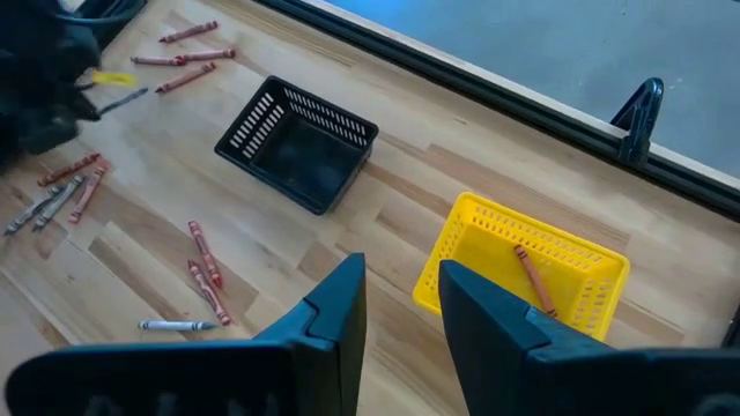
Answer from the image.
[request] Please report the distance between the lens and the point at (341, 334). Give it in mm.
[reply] I'd say 64 millimeters.
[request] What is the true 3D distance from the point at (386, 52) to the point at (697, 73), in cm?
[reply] It comes to 139.2 centimeters.
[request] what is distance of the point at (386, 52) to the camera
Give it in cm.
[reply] 46.6 centimeters.
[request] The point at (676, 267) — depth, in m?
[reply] Estimated at 0.354 meters.
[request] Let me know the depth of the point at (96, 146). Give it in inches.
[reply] The point at (96, 146) sits about 20.3 inches away.
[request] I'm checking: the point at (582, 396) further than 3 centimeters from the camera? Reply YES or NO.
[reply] YES
